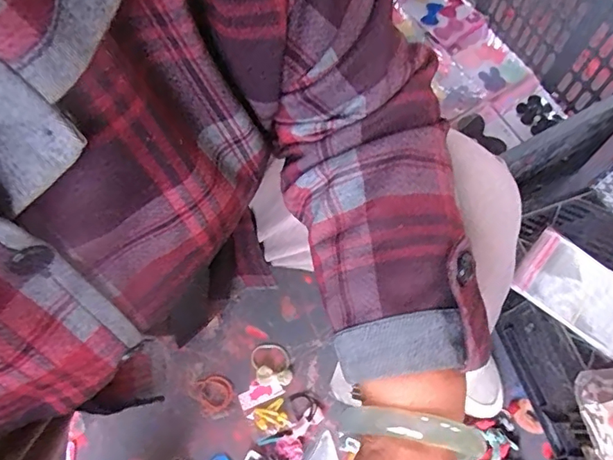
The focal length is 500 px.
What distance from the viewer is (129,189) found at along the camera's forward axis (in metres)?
0.23

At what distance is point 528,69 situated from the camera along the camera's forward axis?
887 mm

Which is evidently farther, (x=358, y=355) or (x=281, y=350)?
(x=281, y=350)

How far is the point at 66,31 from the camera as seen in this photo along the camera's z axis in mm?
166

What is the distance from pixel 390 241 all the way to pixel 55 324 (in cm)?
17.3

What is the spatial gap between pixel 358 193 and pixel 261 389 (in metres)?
0.55

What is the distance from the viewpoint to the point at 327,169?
0.29m

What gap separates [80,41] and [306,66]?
0.382 feet

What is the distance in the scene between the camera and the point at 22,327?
23.1 cm

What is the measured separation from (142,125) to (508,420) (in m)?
0.70

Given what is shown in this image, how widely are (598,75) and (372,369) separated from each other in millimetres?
737

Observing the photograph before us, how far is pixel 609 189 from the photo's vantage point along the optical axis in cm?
61.6

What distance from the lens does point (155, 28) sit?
0.693ft

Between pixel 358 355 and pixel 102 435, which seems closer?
pixel 358 355

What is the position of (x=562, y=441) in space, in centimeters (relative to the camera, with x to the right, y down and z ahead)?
(35.0, 28.9, 67.5)

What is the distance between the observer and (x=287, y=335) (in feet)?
2.62

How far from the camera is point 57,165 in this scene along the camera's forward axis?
0.638ft

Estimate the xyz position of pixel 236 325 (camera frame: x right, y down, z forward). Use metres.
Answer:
(-0.112, 0.152, 0.805)

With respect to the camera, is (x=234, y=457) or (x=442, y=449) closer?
(x=442, y=449)

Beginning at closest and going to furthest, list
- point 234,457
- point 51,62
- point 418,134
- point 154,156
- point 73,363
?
point 51,62
point 154,156
point 73,363
point 418,134
point 234,457

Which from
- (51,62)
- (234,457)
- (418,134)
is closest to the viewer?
(51,62)

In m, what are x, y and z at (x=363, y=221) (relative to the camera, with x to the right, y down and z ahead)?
(0.032, -0.005, 0.282)

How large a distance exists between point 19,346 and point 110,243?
0.06 metres
